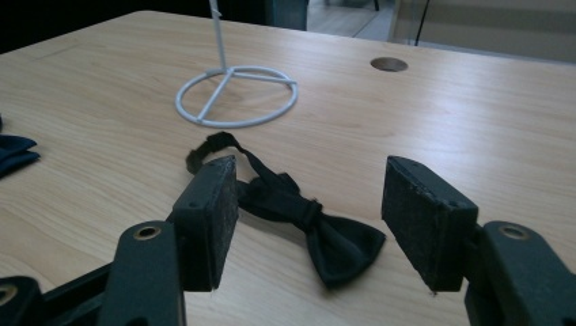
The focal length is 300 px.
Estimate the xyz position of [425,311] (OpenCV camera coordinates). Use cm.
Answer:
(7.5, 8.0, 15.8)

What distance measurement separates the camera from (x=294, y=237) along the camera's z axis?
19.5 cm

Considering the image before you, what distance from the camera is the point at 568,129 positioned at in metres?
0.278

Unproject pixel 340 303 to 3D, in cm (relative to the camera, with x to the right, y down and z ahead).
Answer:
(2.9, 7.7, 16.2)

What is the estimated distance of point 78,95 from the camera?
347 millimetres

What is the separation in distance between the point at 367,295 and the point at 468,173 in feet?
0.459

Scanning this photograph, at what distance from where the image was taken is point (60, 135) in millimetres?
286

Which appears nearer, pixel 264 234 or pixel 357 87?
pixel 264 234

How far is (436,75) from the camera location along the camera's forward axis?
1.201 feet

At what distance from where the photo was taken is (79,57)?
1.429 ft

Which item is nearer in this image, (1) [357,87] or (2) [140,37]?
(1) [357,87]

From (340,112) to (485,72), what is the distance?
21.4 centimetres

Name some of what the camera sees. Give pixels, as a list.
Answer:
- black bow tie [299,212]

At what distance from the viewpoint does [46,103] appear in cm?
33.3

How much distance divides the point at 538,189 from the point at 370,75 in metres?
0.215

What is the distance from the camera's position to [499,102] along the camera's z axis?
0.315 m

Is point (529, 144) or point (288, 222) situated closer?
point (288, 222)

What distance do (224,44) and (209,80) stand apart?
0.410 feet
